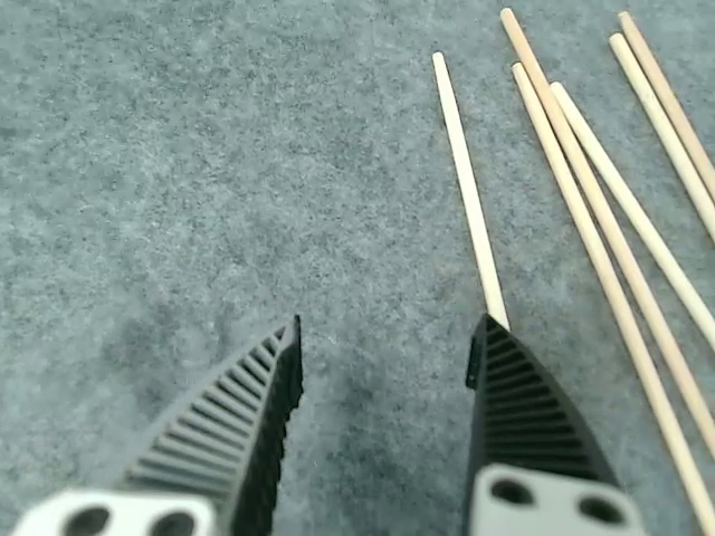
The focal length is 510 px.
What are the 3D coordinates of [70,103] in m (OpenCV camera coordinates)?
(-0.096, -0.056, 0.177)

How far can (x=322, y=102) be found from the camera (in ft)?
0.622

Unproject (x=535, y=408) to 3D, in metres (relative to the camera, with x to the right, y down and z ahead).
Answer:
(0.035, 0.027, 0.096)

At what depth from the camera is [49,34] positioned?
0.186 m

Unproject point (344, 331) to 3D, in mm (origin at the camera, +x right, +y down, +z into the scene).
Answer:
(-1, 21, 158)

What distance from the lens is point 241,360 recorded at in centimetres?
10.8

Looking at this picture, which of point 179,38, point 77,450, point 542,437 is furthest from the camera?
point 179,38

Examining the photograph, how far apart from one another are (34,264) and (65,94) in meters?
0.064

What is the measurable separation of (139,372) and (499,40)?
0.188 m

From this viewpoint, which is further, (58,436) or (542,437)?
(58,436)

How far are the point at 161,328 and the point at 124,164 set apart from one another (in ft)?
0.194

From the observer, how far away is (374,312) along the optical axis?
161 millimetres

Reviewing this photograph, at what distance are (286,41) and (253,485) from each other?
0.549ft

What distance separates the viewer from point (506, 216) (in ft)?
0.597

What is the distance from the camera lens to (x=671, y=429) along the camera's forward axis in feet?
0.498

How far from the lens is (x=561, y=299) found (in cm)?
17.0

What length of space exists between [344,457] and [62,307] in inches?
3.69

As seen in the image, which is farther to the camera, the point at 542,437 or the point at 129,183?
the point at 129,183

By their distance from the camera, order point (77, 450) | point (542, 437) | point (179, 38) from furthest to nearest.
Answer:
point (179, 38) → point (77, 450) → point (542, 437)

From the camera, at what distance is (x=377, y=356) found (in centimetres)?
15.6

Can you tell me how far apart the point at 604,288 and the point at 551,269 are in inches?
0.73

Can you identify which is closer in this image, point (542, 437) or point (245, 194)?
point (542, 437)

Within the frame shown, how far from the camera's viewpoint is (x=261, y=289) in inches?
6.27
